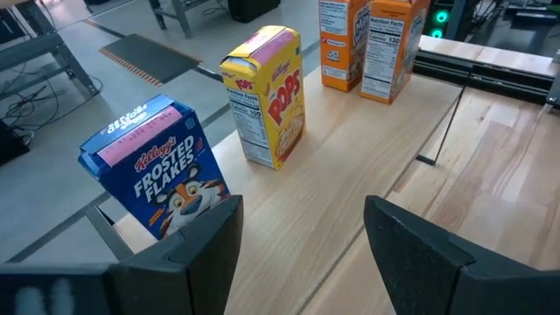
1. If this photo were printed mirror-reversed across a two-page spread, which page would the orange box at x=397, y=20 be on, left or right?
Left
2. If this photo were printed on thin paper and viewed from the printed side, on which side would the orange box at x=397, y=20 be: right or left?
Right
